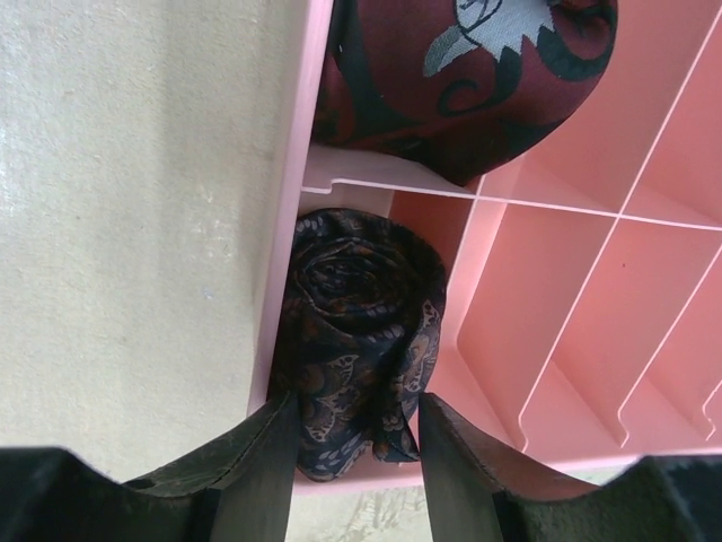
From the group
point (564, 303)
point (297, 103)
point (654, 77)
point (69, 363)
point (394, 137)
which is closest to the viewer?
point (297, 103)

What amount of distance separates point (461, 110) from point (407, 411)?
9.4 cm

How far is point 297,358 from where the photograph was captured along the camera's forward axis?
0.486 ft

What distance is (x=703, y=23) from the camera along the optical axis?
0.490 feet

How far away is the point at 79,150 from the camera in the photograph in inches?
7.24

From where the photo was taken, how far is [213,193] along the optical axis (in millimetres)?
205

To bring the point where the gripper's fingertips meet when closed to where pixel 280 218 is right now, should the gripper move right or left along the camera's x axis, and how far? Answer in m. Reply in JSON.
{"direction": "left", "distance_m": 0.020}

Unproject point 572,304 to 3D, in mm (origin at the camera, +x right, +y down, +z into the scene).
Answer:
(83, 13, 192)

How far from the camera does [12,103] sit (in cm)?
17.1

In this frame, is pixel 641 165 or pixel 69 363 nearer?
pixel 641 165

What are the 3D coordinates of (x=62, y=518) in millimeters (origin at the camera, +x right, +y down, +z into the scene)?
(-23, 19, 36)

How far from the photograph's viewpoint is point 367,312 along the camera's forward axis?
5.97 inches

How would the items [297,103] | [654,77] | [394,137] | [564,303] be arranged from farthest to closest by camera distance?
[564,303]
[654,77]
[394,137]
[297,103]

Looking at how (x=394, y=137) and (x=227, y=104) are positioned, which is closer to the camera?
(x=394, y=137)

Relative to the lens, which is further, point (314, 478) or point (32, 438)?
point (32, 438)

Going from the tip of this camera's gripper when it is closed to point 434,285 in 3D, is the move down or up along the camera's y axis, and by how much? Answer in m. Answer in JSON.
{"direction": "up", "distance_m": 0.033}

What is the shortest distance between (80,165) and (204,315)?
0.08 metres

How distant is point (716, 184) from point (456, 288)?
0.12 metres

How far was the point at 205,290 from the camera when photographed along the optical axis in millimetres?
226

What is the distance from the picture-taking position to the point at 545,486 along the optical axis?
7.2cm

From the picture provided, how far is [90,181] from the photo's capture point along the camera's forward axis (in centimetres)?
19.0

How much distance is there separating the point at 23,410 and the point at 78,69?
0.16 meters

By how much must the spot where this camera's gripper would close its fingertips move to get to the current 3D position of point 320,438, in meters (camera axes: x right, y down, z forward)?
(-0.012, 0.017, 0.013)

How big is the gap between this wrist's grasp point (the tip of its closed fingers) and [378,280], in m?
0.04

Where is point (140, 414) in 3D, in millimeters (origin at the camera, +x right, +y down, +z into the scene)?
(-114, 75, 253)

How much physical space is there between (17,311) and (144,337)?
0.172ft

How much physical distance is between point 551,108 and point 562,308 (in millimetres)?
96
